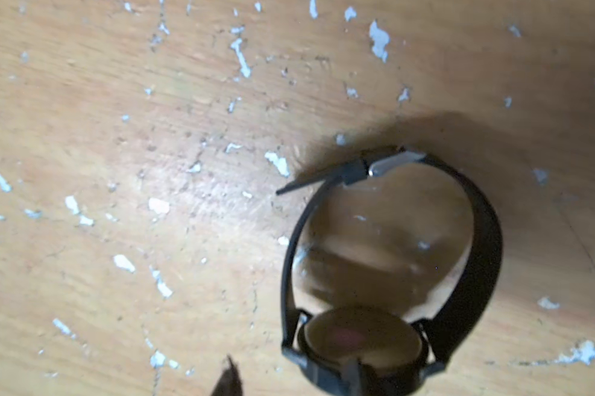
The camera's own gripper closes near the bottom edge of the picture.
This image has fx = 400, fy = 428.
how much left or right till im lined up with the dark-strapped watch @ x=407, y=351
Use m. right by 0.035
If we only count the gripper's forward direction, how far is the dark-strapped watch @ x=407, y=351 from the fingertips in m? 0.022
